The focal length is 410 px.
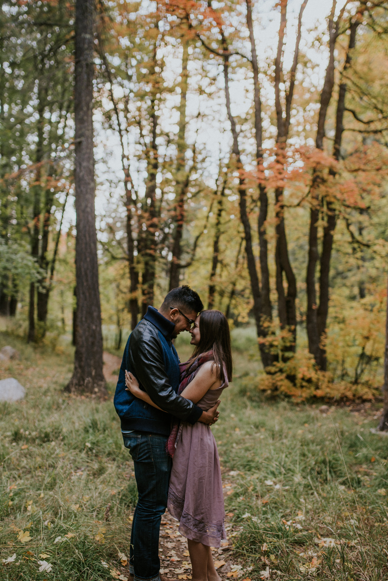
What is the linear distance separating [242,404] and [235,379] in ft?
10.9

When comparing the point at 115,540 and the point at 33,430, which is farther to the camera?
the point at 33,430

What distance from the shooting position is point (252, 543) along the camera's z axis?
3653 mm

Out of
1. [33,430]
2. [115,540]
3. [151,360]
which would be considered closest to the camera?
[151,360]

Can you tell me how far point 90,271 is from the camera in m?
8.64

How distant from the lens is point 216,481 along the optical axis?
296 centimetres

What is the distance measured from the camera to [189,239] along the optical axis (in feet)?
70.2

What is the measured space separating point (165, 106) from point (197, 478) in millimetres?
13986

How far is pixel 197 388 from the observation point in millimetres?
2880

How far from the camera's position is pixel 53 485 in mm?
4216

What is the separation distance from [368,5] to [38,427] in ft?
37.4

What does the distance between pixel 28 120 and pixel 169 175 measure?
4903 mm

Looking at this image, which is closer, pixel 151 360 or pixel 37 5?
pixel 151 360

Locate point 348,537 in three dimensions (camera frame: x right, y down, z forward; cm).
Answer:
(125, 199, 342)

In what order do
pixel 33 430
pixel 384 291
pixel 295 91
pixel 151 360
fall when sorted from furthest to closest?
1. pixel 295 91
2. pixel 384 291
3. pixel 33 430
4. pixel 151 360

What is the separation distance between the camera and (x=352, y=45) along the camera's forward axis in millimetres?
10128

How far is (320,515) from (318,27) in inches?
423

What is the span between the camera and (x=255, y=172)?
8.59 metres

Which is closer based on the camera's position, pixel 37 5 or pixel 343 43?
pixel 37 5

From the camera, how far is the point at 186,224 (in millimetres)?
15438

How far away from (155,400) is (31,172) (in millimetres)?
7915

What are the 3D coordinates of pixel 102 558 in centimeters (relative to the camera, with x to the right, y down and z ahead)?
(-70, 205, 323)

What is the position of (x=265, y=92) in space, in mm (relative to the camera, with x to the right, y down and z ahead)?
(2055, -5673, 11627)
